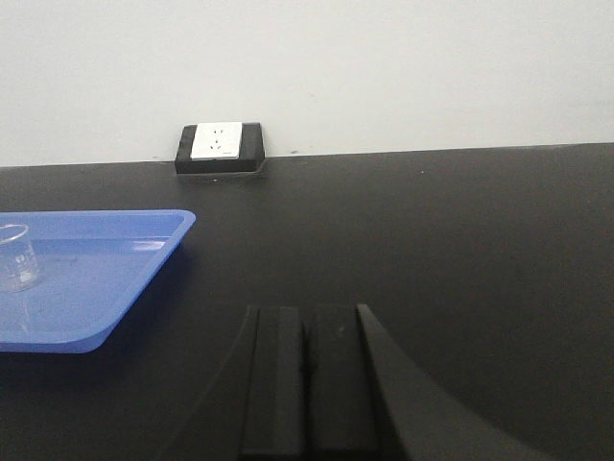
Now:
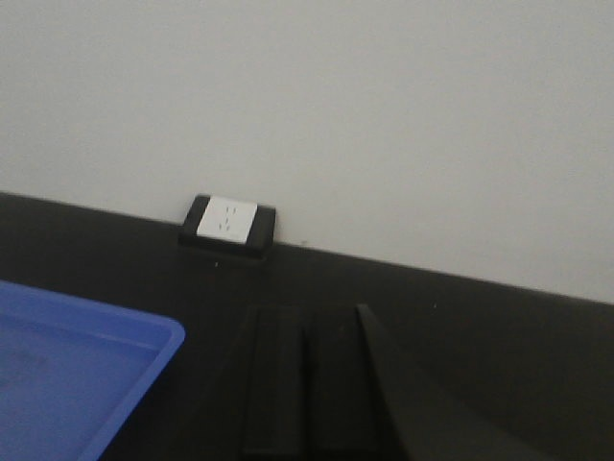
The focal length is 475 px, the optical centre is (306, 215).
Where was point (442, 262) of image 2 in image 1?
[426, 140]
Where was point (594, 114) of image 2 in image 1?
out of view
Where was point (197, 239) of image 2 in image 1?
[193, 163]
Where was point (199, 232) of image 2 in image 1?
[193, 157]
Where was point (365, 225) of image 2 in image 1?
[347, 121]
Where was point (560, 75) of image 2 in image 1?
out of view
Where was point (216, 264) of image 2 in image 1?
[215, 179]
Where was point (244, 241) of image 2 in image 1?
[236, 155]
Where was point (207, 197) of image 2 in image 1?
[194, 125]
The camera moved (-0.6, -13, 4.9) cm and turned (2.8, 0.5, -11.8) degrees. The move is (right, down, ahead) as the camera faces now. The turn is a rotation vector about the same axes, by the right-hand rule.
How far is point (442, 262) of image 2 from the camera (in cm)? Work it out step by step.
Match in image 1: (426, 140)
Lens distortion: small
With the camera's turn undone = (426, 140) rotated by (-2.8, -0.5, 11.8) degrees = (431, 189)
Disparity in y = 189 - 262 = -73 px
Pixels from centre = 189 - 215 = -26 px
Depth = (focal length * move down - pixels from centre * move ahead) / disparity = (475 * (-13) - (-26) * 4.9) / (-73) = (-6175 - (-127.4)) / (-73) = -6047.6 / (-73) = 82.8 cm
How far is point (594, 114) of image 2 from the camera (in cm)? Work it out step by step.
Match in image 1: out of view, so can't triangulate
Estimated depth ≈ 72.9 cm
